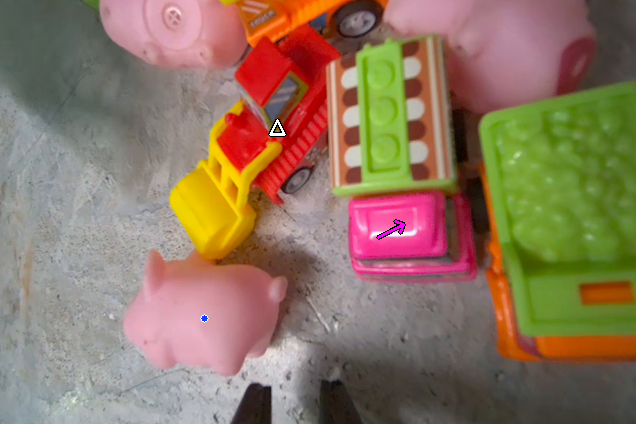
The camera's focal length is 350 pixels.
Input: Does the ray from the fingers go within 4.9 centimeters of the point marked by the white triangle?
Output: No.
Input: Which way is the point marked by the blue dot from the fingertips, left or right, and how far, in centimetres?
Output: Left 2.2 centimeters.
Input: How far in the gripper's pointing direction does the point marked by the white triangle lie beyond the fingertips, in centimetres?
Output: Approximately 2.5 centimeters.
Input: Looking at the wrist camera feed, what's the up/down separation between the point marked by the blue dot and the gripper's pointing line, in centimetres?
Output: Up 2.0 centimeters.
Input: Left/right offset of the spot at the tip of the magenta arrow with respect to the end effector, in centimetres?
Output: Right 2.2 centimeters.
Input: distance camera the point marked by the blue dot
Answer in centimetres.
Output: Approximately 9.2 centimeters.
